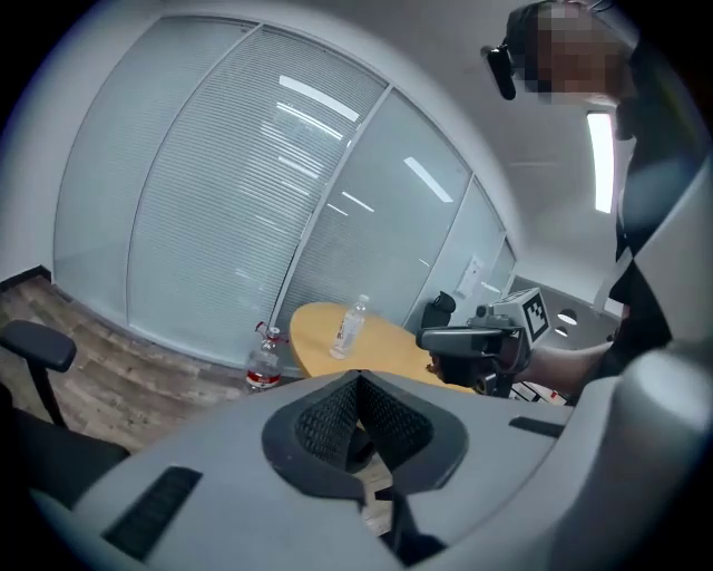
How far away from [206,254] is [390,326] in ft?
4.334

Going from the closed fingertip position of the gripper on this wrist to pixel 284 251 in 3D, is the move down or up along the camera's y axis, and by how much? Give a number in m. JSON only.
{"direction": "up", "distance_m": 0.280}

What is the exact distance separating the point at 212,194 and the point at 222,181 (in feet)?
0.310

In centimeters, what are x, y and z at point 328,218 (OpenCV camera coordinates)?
(-18.7, -44.1, 100.1)

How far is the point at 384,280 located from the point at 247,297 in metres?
0.992

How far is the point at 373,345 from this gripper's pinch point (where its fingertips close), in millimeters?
725

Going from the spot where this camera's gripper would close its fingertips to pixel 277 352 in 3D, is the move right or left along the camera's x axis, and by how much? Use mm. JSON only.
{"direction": "left", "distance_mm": 509}

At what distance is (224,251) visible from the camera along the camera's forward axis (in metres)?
0.831

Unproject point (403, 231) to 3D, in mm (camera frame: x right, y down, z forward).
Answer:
(354, -438, 1236)

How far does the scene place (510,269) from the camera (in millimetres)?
2235

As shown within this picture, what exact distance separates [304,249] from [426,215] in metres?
0.992

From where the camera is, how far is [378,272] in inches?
50.00

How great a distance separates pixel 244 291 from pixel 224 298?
14.4cm

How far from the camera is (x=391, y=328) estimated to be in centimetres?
120.9

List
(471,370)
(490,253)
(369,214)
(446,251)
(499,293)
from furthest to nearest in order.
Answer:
(499,293) → (490,253) → (446,251) → (369,214) → (471,370)

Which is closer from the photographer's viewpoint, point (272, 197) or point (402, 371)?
point (402, 371)

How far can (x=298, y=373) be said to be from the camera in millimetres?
1276

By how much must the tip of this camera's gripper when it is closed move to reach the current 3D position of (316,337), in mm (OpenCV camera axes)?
(-167, 138, 521)

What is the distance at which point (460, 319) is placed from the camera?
1.983m

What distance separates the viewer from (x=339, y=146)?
34.32 inches

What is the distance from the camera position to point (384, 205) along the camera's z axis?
1.111 metres

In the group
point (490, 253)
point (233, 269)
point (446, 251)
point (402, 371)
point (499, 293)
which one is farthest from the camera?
point (499, 293)

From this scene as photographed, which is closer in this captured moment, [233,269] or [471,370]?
[471,370]

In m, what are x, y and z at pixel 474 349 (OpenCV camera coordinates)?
(0.126, 0.067, 0.155)

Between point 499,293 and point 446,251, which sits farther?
point 499,293

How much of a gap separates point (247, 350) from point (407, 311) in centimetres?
137.1

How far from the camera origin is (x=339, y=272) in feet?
3.777
